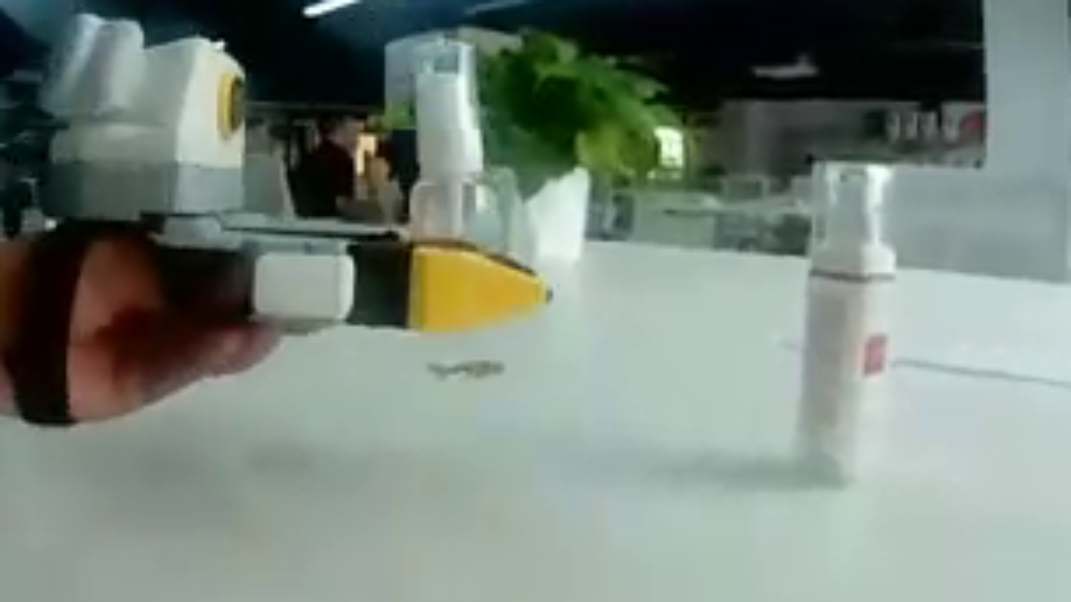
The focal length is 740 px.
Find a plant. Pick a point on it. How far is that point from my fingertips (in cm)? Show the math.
Where the fingertips would meet: pixel (625, 595), depth ~ 12.8 cm
Plant: pixel (558, 103), depth ~ 89.3 cm
Ahead = object depth - fingertip depth = 89.3 - 12.8 = 76.5 cm
Right of the fingertips ~ -1.8 cm
Down from the fingertips ~ -28.9 cm
Total distance = sqrt(ahead**2 + right**2 + down**2) = sqrt(76.5**2 + (-1.8)**2 + (-28.9)**2) = 81.8 cm
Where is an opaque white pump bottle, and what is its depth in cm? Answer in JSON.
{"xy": [855, 267], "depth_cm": 25.8}
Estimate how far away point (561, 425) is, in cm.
34.3
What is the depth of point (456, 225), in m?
0.258
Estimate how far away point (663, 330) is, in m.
0.564
